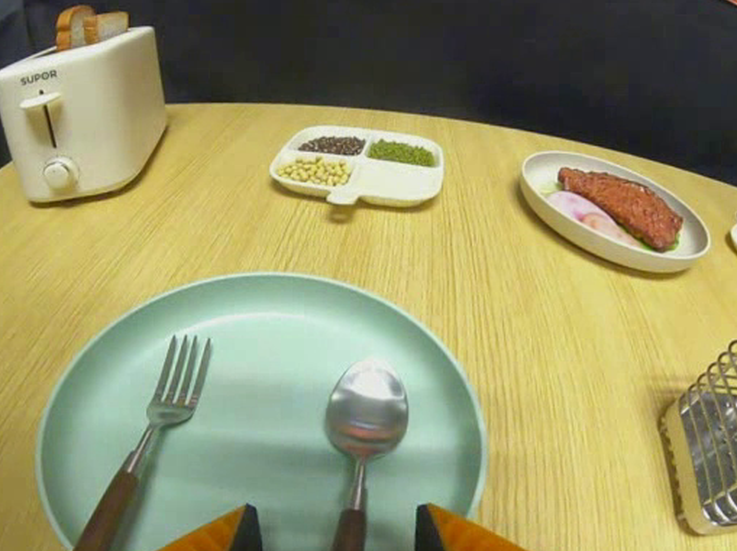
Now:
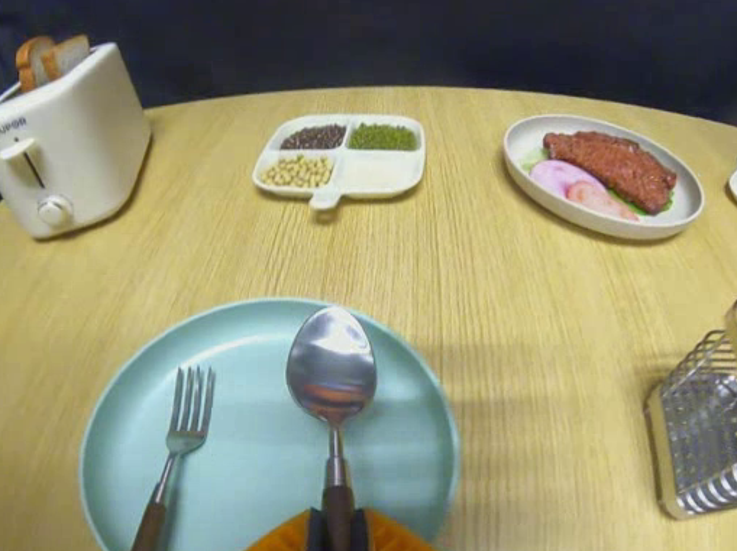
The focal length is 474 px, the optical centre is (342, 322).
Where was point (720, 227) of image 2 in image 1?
[722, 271]
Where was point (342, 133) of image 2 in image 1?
[361, 145]
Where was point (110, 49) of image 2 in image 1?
[147, 31]
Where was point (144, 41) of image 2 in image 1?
[175, 37]
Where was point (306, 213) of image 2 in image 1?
[320, 210]
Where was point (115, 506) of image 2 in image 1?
[73, 473]
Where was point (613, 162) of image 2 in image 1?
[624, 199]
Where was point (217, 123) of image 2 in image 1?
[235, 124]
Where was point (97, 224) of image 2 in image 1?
[101, 196]
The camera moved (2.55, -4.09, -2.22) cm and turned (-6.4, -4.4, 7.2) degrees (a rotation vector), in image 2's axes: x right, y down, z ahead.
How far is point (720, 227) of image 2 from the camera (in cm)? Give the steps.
Match in image 1: (722, 271)
Lens distortion: too large to triangulate
Depth by eye ≈ 34.0 cm
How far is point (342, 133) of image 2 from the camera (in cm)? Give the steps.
Match in image 1: (361, 145)
Lens distortion: too large to triangulate
Depth by eye ≈ 46.0 cm
